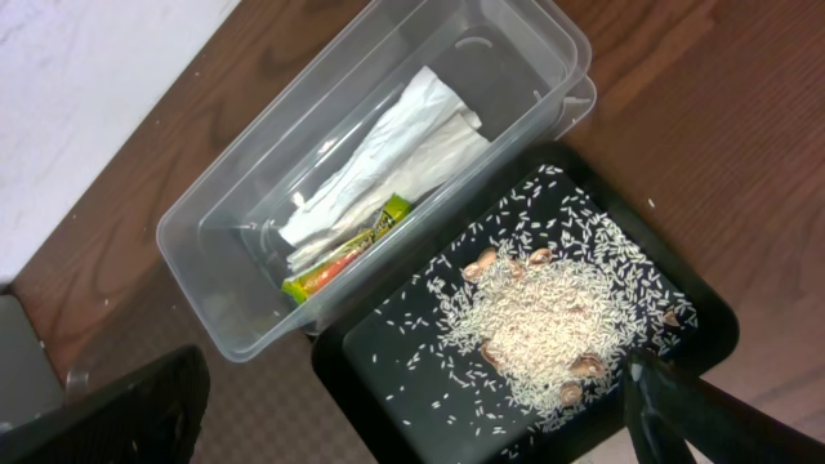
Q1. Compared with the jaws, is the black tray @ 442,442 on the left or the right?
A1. right

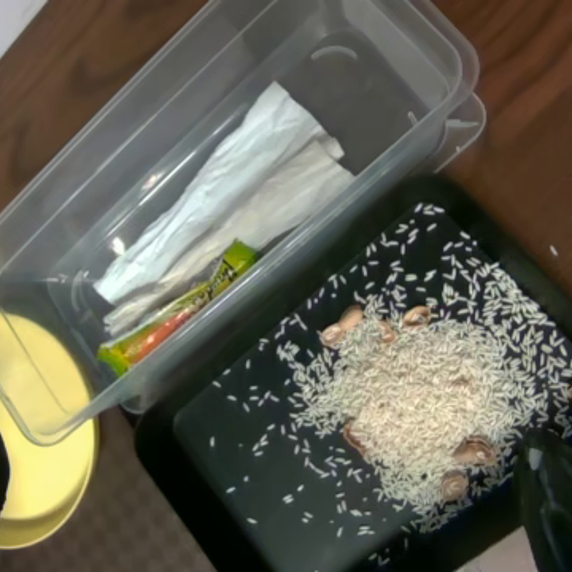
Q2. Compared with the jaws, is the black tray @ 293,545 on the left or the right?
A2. right

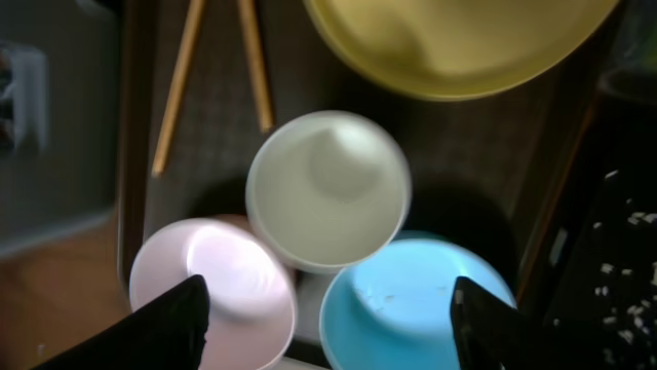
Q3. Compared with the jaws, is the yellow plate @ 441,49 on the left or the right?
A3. right

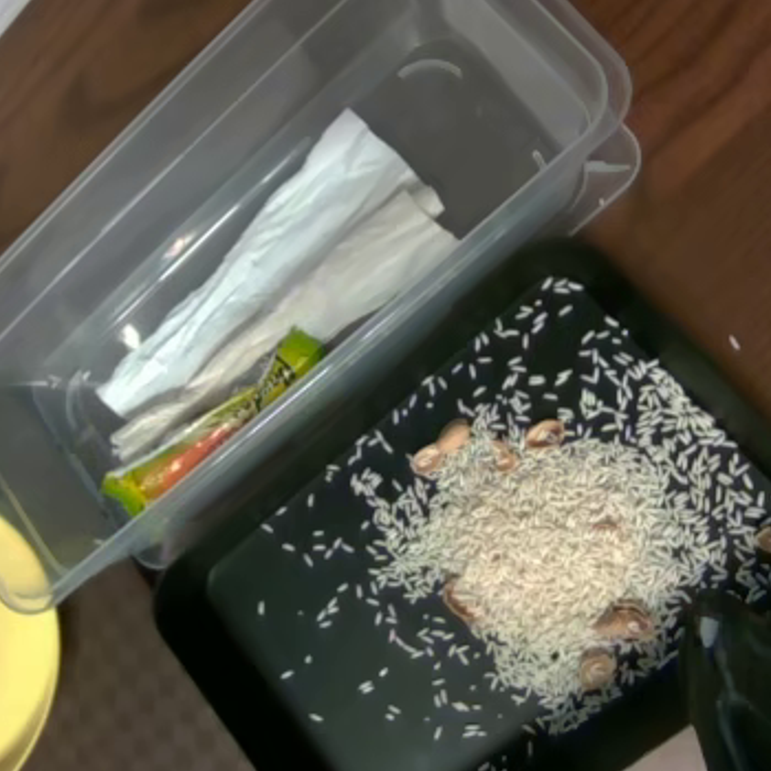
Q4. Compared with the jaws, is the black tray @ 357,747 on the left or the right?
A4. right

